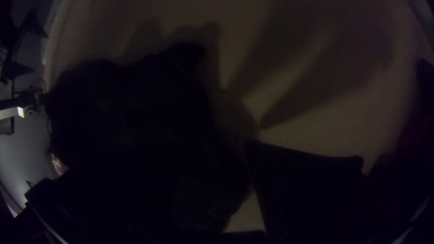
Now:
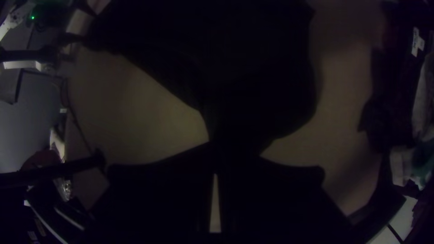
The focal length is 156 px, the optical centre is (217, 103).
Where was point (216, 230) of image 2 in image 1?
out of view
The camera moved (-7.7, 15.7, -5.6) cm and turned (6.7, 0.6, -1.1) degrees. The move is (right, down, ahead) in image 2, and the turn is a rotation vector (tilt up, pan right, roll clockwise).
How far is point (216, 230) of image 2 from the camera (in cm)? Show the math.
Match in image 1: out of view, so can't triangulate
Depth ~ 18.8 cm
